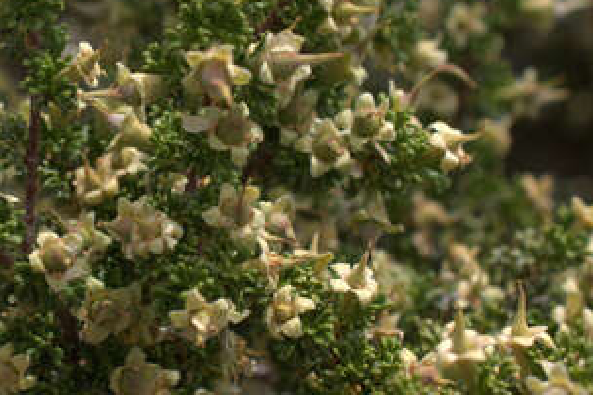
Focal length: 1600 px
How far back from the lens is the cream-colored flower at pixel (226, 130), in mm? 231 millimeters
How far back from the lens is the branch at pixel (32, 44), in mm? 249 millimeters
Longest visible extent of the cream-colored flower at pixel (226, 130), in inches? 0.5 inches
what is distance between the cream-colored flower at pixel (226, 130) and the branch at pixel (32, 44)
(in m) 0.037 meters
